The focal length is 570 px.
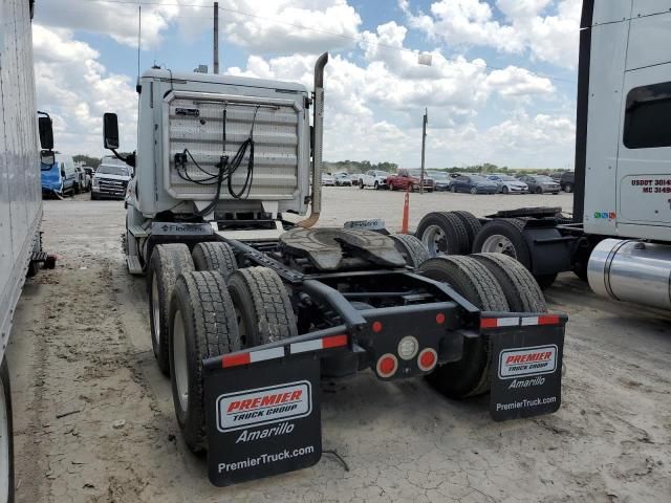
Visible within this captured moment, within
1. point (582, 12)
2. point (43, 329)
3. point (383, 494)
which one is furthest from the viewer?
point (582, 12)

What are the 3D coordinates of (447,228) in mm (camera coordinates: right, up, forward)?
(1753, 354, 8930)

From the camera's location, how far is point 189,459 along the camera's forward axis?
3.36 m

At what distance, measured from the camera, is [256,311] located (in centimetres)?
340

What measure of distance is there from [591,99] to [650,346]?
3.02m

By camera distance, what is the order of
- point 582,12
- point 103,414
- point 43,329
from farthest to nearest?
point 582,12, point 43,329, point 103,414

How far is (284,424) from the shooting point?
2969 mm

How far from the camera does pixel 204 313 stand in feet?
10.9

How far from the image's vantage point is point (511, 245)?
784cm

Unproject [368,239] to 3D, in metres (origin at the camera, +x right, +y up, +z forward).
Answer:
(0.26, 0.10, 4.55)

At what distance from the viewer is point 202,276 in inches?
144

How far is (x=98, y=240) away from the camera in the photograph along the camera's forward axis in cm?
1301

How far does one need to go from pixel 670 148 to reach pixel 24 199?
6.17 metres

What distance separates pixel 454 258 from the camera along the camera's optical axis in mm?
4305

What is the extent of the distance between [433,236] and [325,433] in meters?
6.12

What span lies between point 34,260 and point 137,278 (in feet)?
4.82

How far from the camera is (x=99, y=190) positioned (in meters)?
27.9

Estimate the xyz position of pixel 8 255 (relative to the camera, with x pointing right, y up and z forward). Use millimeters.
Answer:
(-1738, -20, 3027)

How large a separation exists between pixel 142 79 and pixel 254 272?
4151mm

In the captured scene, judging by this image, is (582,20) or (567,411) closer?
(567,411)

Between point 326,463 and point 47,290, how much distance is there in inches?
232

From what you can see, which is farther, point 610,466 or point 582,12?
point 582,12

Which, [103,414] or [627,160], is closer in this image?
[103,414]
